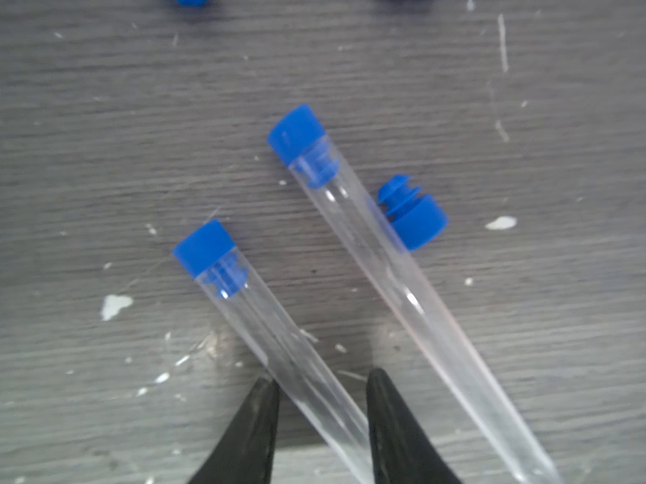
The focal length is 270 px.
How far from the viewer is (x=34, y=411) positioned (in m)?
0.09

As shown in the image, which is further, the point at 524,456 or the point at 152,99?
the point at 524,456

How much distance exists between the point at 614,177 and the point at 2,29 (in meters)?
0.20

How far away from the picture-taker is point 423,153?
0.301 feet

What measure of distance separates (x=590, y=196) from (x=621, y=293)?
39 mm

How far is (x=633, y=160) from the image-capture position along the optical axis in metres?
0.10

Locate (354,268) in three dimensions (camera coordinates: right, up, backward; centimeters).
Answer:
(1.1, -0.8, -9.5)

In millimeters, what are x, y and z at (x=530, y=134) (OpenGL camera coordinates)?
(71, 35, -95)

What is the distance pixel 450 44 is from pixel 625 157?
0.246 ft

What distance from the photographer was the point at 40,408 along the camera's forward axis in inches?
3.58

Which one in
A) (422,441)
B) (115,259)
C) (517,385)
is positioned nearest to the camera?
(422,441)

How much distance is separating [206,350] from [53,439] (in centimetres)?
6.1

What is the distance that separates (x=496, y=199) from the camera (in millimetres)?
97

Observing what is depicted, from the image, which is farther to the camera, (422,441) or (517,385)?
(517,385)

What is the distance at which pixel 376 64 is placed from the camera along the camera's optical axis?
8.6cm

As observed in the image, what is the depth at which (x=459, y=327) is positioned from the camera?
10.2 cm

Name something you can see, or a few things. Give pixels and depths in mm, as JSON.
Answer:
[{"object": "grey wood-grain tabletop", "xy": [50, 126], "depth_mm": 79}, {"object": "loose stopper", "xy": [415, 217], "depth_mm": 83}]

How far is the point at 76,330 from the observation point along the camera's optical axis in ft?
0.29
